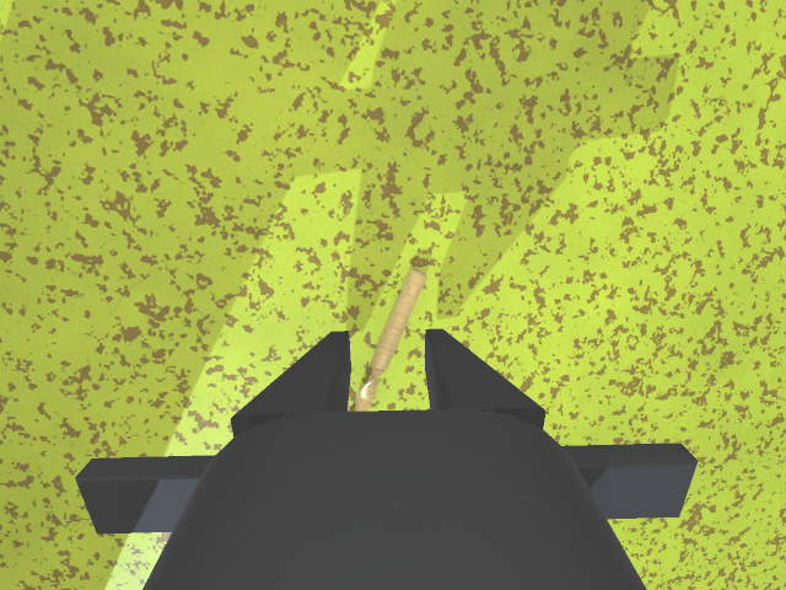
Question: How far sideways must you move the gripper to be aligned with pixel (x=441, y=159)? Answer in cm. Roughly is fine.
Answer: right 2 cm

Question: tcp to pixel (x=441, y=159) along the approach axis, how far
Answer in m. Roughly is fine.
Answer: approx. 0.02 m

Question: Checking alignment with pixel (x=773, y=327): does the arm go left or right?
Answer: right

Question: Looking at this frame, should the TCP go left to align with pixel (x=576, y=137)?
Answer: no

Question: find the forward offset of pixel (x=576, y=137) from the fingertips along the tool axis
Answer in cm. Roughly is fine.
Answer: approx. 3 cm

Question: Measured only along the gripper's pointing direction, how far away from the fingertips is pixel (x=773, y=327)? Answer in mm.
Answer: approx. 24 mm

